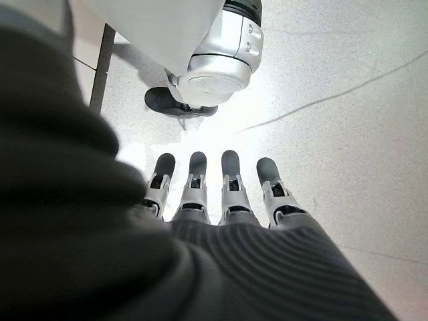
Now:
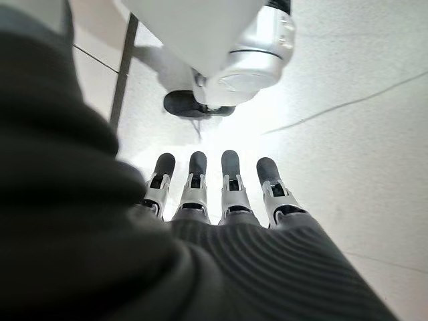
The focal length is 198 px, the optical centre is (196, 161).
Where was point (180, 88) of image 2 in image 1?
[161, 85]
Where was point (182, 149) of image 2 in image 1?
[168, 147]
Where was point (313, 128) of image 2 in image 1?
[290, 125]
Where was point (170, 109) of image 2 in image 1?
[153, 106]
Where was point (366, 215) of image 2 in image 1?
[340, 206]
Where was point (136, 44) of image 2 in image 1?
[115, 41]
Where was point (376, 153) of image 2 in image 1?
[348, 148]
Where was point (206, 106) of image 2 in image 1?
[187, 105]
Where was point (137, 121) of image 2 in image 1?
[118, 119]
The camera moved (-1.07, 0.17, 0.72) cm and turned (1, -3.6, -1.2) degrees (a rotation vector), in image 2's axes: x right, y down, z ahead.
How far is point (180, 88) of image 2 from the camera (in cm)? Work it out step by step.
Match in image 1: (161, 85)
Lens distortion: small
With the camera's turn undone = (161, 85) rotated by (-1, 3.6, 1.2) degrees = (175, 89)
Parallax in x = 175 - 180 = -5 px, too small to triangulate
Estimated depth ≈ 49.8 cm
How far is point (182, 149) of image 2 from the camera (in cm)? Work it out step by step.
Match in image 1: (168, 147)
Lens distortion: small
With the camera's turn undone = (168, 147) rotated by (-1, 3.6, 1.2) degrees = (181, 150)
Parallax in x = 181 - 182 = -1 px, too small to triangulate
Estimated depth ≈ 51.4 cm
